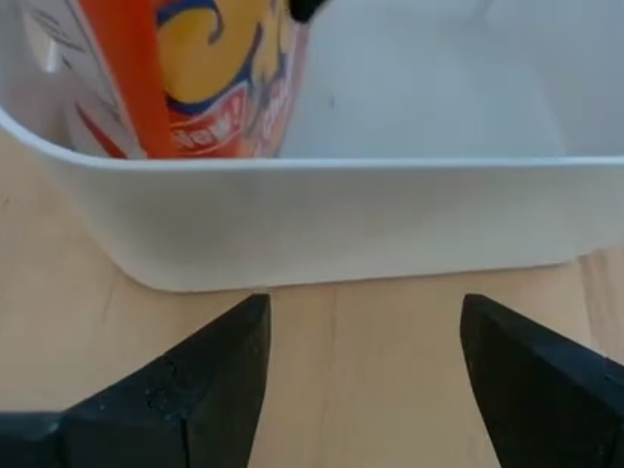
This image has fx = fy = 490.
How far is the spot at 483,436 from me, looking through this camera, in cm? 15.2
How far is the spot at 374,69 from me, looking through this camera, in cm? 20.8
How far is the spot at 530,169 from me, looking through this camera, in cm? 9.4
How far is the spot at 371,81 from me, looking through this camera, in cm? 20.5
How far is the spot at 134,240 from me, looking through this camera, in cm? 10.7
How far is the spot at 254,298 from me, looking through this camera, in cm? 10.3
